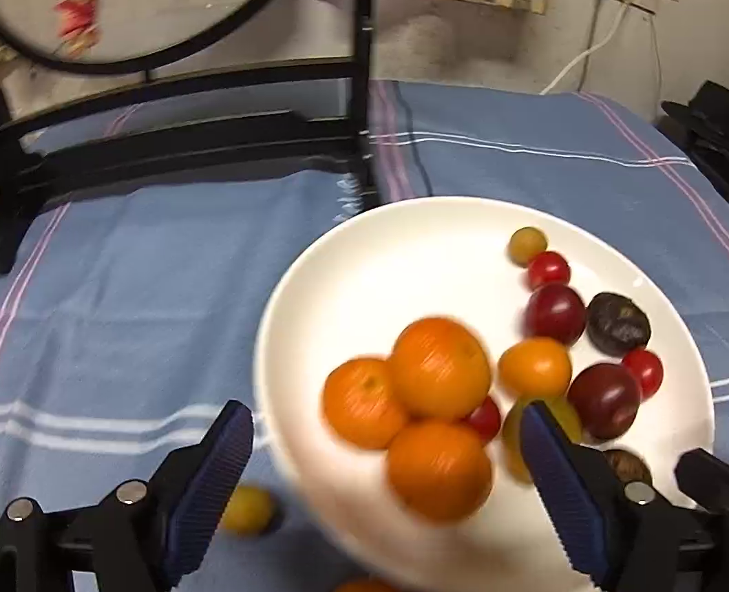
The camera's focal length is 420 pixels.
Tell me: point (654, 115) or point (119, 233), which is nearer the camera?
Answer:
Point (119, 233).
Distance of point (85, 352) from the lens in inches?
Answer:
8.9 in.
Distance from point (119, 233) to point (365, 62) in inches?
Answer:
9.3 in.
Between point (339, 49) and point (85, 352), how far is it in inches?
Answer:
35.6 in.
